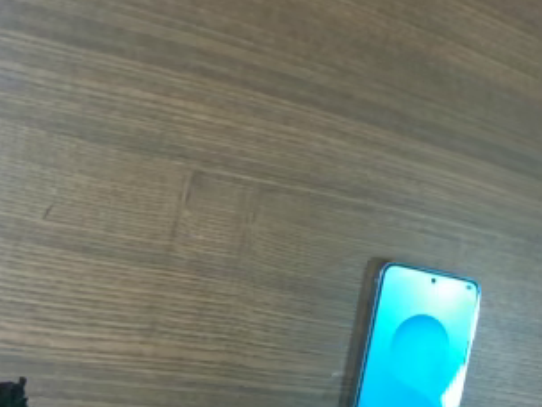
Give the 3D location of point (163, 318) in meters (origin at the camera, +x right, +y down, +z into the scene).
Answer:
(-0.053, 0.057, 0.290)

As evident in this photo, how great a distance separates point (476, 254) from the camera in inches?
14.00

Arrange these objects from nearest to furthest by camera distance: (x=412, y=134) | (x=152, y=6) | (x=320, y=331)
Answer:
(x=152, y=6) < (x=320, y=331) < (x=412, y=134)

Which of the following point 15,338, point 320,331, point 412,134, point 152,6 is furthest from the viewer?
point 412,134

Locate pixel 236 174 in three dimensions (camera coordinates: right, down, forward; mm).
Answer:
(-18, -15, 305)

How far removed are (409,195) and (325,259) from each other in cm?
6.6

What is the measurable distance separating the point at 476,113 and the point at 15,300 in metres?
0.281

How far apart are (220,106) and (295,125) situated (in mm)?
42

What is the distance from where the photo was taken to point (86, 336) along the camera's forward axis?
27.8 cm

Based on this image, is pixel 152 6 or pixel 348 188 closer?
pixel 152 6

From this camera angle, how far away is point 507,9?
1.211 feet

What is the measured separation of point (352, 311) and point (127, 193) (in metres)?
0.139

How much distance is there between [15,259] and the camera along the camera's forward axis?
26.9cm

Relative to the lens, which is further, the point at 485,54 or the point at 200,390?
the point at 485,54

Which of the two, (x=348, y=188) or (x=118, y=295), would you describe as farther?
(x=348, y=188)

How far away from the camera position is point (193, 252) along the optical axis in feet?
0.972

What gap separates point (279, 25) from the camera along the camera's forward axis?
12.43 inches

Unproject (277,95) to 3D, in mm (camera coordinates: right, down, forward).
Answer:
(4, -58, 314)

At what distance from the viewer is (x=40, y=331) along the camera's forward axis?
271 mm

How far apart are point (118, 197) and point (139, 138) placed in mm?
31

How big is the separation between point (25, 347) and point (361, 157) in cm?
19.7

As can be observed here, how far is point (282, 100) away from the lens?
0.315 metres

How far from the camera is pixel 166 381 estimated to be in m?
0.290
